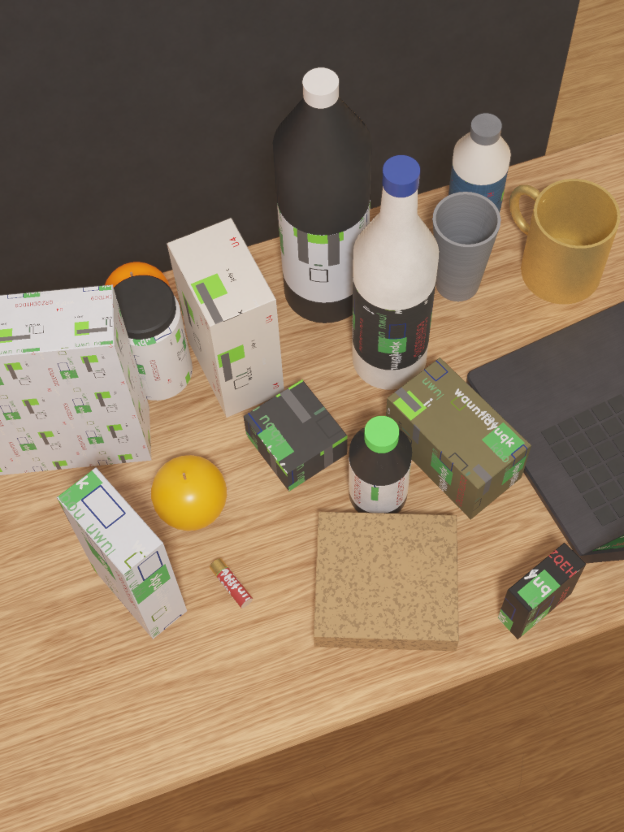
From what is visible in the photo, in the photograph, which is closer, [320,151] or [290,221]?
[320,151]

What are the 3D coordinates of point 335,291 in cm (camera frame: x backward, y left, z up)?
(-123.0, -2.3, 12.4)

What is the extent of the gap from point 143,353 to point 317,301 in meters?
0.195

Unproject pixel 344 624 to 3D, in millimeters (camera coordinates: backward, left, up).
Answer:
(-1099, -29, -186)

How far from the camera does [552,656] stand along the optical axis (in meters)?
1.987

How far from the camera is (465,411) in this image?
1148 mm

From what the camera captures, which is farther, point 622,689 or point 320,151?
point 622,689

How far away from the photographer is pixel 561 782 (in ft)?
6.222

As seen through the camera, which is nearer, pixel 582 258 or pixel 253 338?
pixel 253 338

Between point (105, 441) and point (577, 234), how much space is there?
54.1 centimetres

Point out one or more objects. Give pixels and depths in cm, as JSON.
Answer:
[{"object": "bottle", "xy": [321, 198], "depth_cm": 109.4}, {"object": "cup", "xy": [464, 227], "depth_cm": 125.6}]

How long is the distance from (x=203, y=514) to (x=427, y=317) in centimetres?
27.8

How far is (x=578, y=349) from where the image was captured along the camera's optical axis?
49.06 inches

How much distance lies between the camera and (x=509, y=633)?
3.692ft

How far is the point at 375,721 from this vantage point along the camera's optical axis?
1.945 metres

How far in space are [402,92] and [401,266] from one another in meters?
0.650

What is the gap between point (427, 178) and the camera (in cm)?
182.7

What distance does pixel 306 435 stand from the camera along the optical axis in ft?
3.850
